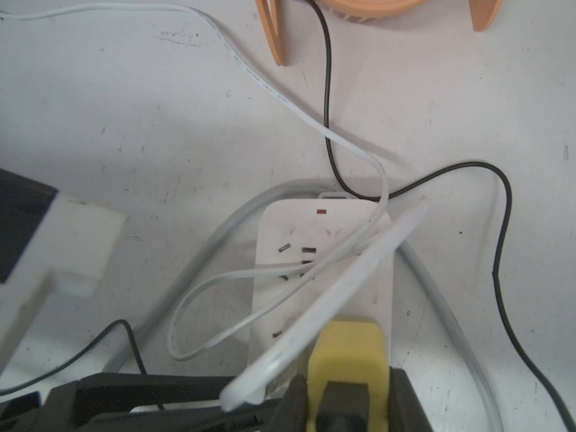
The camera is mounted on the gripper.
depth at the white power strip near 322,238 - 13.8 centimeters
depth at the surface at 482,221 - 15.1 centimeters
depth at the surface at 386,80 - 17.2 centimeters
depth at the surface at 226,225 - 17.5 centimeters
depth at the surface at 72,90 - 20.8 centimeters
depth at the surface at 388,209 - 16.0 centimeters
